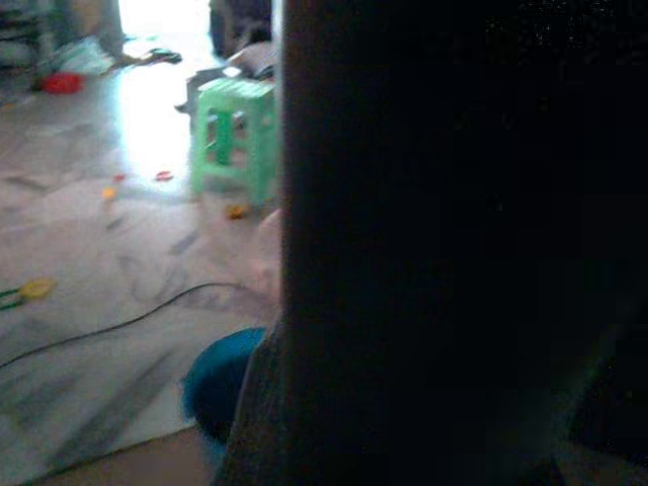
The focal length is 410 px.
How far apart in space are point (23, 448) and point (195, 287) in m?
0.541

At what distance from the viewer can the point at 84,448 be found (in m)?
0.813

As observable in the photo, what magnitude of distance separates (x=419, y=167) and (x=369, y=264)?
0.014 m

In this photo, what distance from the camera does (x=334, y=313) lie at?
0.057 metres

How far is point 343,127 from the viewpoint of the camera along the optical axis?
0.049 metres

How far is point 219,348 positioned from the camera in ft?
2.480

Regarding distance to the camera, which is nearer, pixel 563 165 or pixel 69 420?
pixel 563 165

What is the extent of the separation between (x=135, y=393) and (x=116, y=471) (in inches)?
6.54

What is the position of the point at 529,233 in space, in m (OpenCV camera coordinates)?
(0.026, 0.000, 0.052)

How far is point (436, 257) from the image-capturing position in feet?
0.174

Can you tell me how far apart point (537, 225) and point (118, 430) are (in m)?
0.997

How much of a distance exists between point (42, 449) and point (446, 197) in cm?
103.3

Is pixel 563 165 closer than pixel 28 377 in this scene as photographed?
Yes

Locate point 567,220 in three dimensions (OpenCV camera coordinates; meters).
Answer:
(0.030, -0.002, 0.051)

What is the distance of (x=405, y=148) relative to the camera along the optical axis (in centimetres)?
4.9

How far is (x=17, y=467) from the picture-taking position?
77.8 cm

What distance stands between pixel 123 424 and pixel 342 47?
1004 mm

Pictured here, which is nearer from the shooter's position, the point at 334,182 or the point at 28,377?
the point at 334,182

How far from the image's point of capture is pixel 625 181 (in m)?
0.050

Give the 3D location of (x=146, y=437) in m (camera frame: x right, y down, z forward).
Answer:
(-0.366, 0.411, 0.838)

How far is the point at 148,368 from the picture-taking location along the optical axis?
3.195ft
